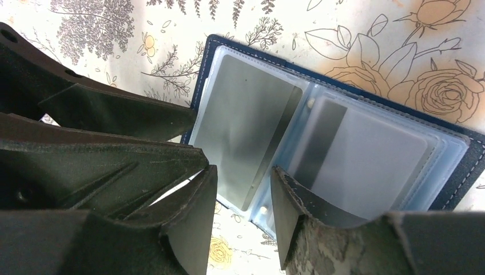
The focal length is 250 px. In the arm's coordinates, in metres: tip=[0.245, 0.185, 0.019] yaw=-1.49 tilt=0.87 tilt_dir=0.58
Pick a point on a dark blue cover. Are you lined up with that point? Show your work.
Dark blue cover: at (470, 167)
Going straight down, the gripper lands at: (247, 168)
Offset right in the image ≈ 0.107 m
Offset up in the image ≈ 0.010 m
Image right, in the arm's axes = (cos(yaw), sin(yaw)) = (cos(-1.49), sin(-1.49)) = (0.081, -0.997)
Image up, in the arm's axes = (-sin(yaw), cos(yaw)) = (0.997, 0.081)
Move = offset right × image right + offset up × image up = 0.107 × (0.081, -0.997) + 0.010 × (0.997, 0.081) = (0.019, -0.106) m
Target = tip + move = (0.245, 0.185) + (0.019, -0.106) = (0.264, 0.079) m
Length of the move = √(0.019² + (-0.106)²) = 0.108 m
Lined up (within 0.02 m)? 0.108 ≥ 0.02, so no
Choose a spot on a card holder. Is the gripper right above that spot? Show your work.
Card holder: at (379, 157)
Going straight down, the gripper lands at: (247, 168)
Offset right in the image ≈ 0.071 m
Offset up in the image ≈ 0.013 m
Image right, in the arm's axes = (cos(yaw), sin(yaw)) = (cos(-1.49), sin(-1.49)) = (0.081, -0.997)
Image up, in the arm's axes = (-sin(yaw), cos(yaw)) = (0.997, 0.081)
Move = offset right × image right + offset up × image up = 0.071 × (0.081, -0.997) + 0.013 × (0.997, 0.081) = (0.019, -0.070) m
Target = tip + move = (0.245, 0.185) + (0.019, -0.070) = (0.264, 0.115) m
Length of the move = √(0.019² + (-0.070)²) = 0.073 m
Lined up (within 0.02 m)? 0.073 ≥ 0.02, so no
